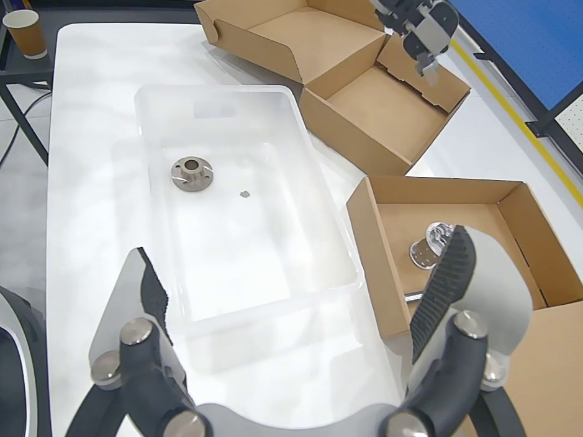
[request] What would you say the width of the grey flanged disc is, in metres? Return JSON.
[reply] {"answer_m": 0.053}
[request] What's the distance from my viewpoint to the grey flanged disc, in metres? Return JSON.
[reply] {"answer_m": 0.389}
